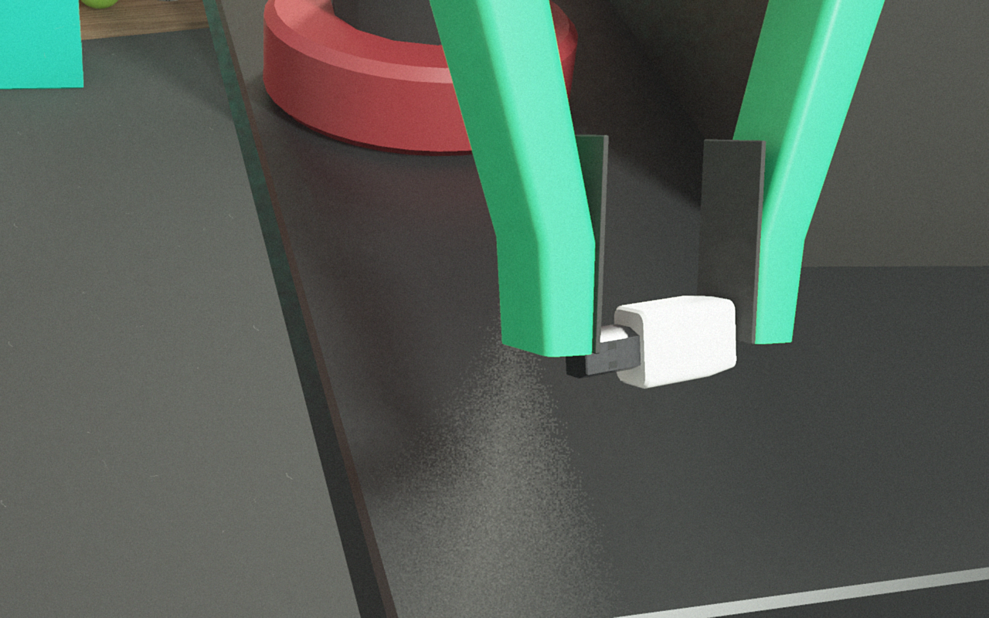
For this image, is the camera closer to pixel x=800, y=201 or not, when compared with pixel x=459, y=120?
Yep.

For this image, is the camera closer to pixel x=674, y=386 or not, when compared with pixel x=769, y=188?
Nope.

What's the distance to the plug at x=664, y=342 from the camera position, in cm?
25 cm.

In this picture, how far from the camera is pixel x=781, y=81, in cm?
26 cm.

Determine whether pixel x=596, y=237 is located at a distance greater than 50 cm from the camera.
Nope.

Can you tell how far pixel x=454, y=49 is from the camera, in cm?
23 cm.

